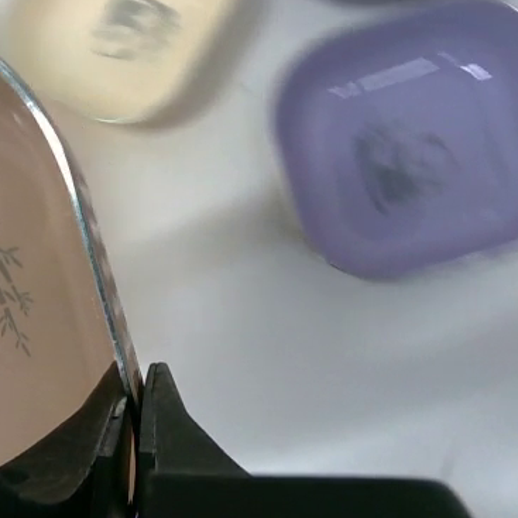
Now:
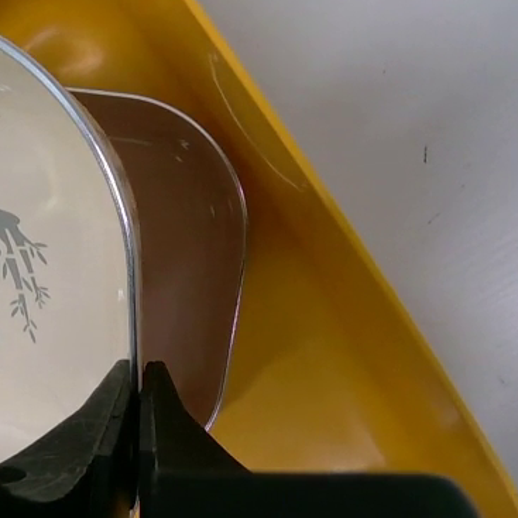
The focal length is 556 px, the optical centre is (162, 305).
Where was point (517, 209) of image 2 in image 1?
[115, 196]
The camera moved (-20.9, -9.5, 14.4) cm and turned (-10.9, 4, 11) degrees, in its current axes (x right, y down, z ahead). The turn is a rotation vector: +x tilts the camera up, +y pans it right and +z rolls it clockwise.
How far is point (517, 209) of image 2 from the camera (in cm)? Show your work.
Match in image 1: (115, 196)
Lens distortion: too large to triangulate
Depth ≈ 20.4 cm
